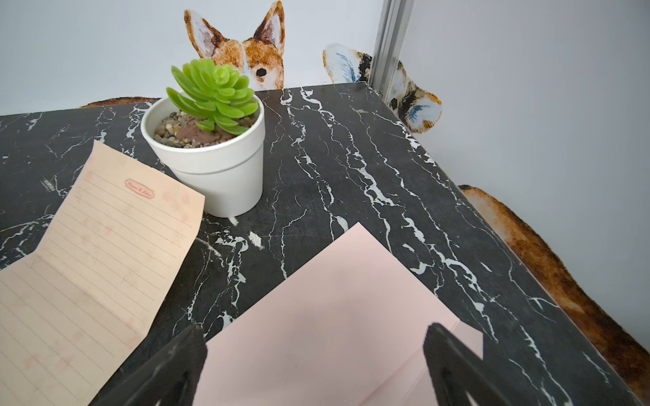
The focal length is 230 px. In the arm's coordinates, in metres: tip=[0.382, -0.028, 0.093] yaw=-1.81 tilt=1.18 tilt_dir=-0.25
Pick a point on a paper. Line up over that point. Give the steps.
Paper: at (82, 293)
Going straight down, the gripper lands at: (312, 367)
Offset right in the picture ≈ -0.179 m
Offset up in the picture ≈ 0.042 m
Picture right, in the arm's axes = (cos(yaw), sin(yaw)) = (cos(-1.81), sin(-1.81)) = (-0.237, -0.972)
Picture up, in the arm's axes = (-sin(yaw), cos(yaw)) = (0.972, -0.237)
Move = offset right × picture right + offset up × picture up = -0.179 × (-0.237, -0.972) + 0.042 × (0.972, -0.237) = (0.083, 0.164) m
Goal = tip + move = (0.382, -0.028) + (0.083, 0.164) = (0.465, 0.136) m
Length of the move = √(0.083² + 0.164²) = 0.184 m
Lined up before the move (within 0.02 m)? 0.184 ≥ 0.02, so no
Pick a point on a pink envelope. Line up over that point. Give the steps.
Pink envelope: at (326, 343)
Going straight down, the gripper lands at: (312, 367)
Offset right in the picture ≈ 0.010 m
Offset up in the picture ≈ 0.014 m
Picture right, in the arm's axes = (cos(yaw), sin(yaw)) = (cos(-1.81), sin(-1.81)) = (-0.237, -0.972)
Picture up, in the arm's axes = (-sin(yaw), cos(yaw)) = (0.972, -0.237)
Move = offset right × picture right + offset up × picture up = 0.010 × (-0.237, -0.972) + 0.014 × (0.972, -0.237) = (0.011, -0.013) m
Goal = tip + move = (0.382, -0.028) + (0.011, -0.013) = (0.393, -0.041) m
Length of the move = √(0.011² + (-0.013)²) = 0.017 m
Lined up before the move (within 0.02 m)? 0.017 < 0.02, so yes
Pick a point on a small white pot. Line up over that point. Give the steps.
Small white pot: at (220, 170)
Going straight down, the gripper lands at: (312, 367)
Offset right in the picture ≈ -0.072 m
Offset up in the picture ≈ 0.106 m
Picture right, in the arm's axes = (cos(yaw), sin(yaw)) = (cos(-1.81), sin(-1.81)) = (-0.237, -0.972)
Picture up, in the arm's axes = (-sin(yaw), cos(yaw)) = (0.972, -0.237)
Move = offset right × picture right + offset up × picture up = -0.072 × (-0.237, -0.972) + 0.106 × (0.972, -0.237) = (0.120, 0.045) m
Goal = tip + move = (0.382, -0.028) + (0.120, 0.045) = (0.502, 0.017) m
Length of the move = √(0.120² + 0.045²) = 0.128 m
Lined up before the move (within 0.02 m)? 0.128 ≥ 0.02, so no
